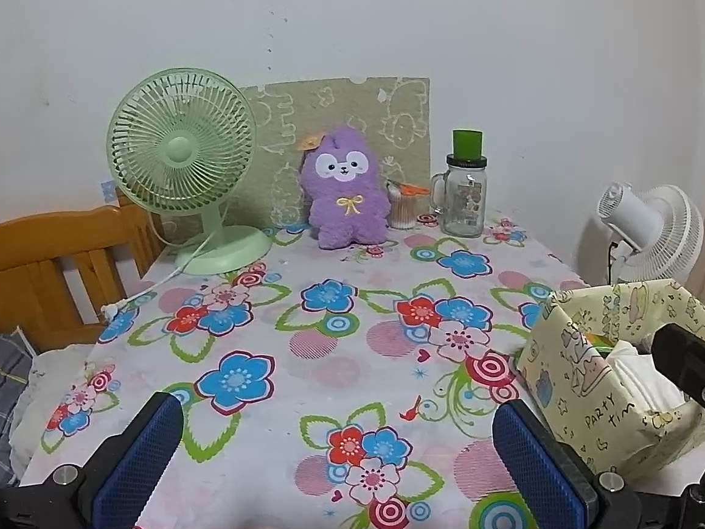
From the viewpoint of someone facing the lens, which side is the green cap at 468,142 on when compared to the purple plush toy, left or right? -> left
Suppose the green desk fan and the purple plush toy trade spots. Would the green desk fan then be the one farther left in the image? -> no
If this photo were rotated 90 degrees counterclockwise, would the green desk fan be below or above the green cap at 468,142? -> below
